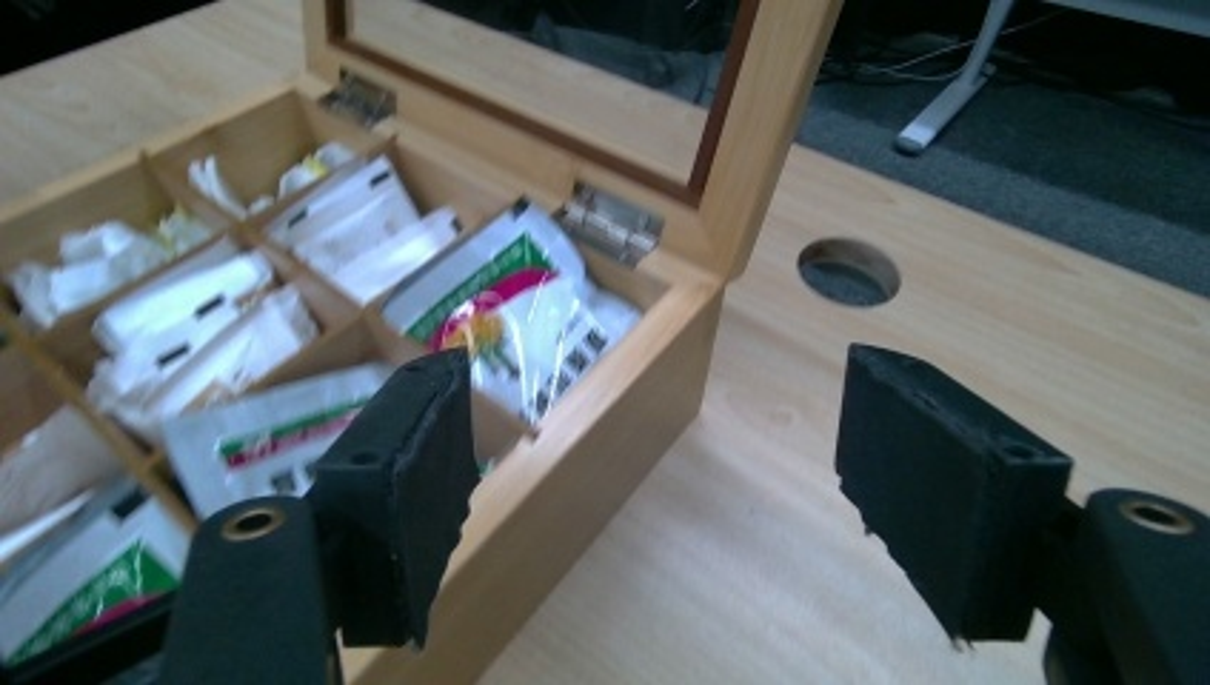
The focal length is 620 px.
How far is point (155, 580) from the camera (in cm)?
14.9
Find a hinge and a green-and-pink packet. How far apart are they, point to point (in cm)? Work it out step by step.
Hinge: pixel (612, 221), depth ≈ 21.6 cm
Green-and-pink packet: pixel (492, 292), depth ≈ 21.1 cm
Gap in the image plane ≈ 4.8 cm
Depth gap = 21.6 - 21.1 = 0.5 cm
Total distance = sqrt(gap in the image plane^2 + depth gap^2) = sqrt(4.8^2 + 0.5^2) = 4.8 cm
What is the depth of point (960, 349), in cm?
27.4
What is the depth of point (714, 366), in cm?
26.8
